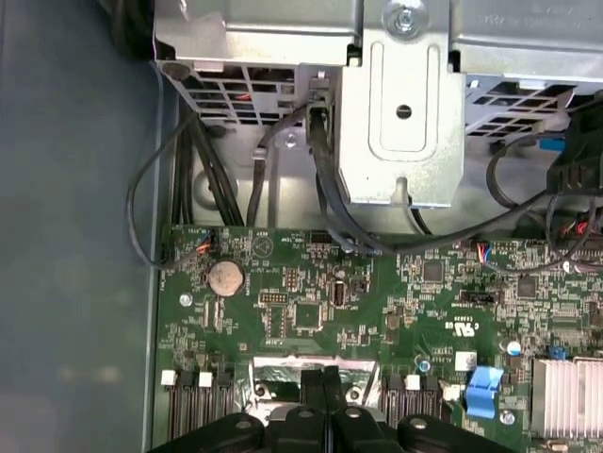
Operator: Is it more than 12 centimeters from the camera to the surface at (x=268, y=159)?
Robot: Yep
Operator: Which is closer to the camera if you compare the surface at (x=263, y=15) and the surface at (x=322, y=411)?
Robot: The surface at (x=322, y=411)
Operator: Looking at this photo, is the surface at (x=467, y=212) farther from the camera than the surface at (x=18, y=439)?
Robot: Yep
Operator: What is the depth value of the surface at (x=515, y=244), in centimetres? Roughly is fine.
Robot: Roughly 22 centimeters
